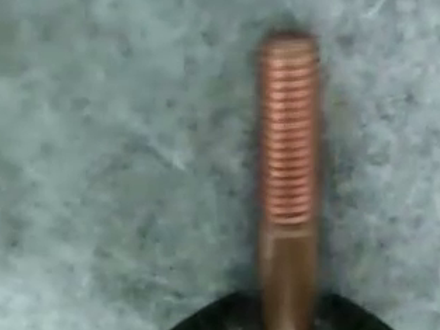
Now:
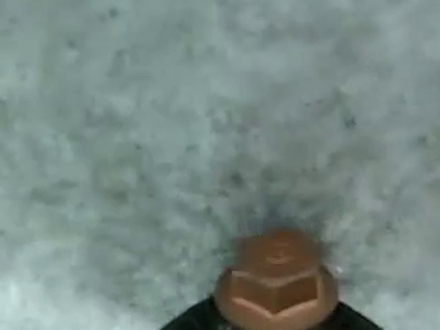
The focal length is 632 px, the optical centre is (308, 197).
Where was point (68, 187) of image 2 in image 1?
out of view
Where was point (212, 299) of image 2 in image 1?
on the gripper
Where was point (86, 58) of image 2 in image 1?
out of view
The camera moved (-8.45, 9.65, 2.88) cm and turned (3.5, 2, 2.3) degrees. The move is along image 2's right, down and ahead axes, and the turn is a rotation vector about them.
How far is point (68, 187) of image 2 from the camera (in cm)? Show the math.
In image 1: out of view, so can't triangulate
Estimated depth ~ 10.5 cm
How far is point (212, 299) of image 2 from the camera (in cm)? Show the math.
In image 1: it moves with the camera, so can't triangulate
Estimated depth ~ 11.7 cm
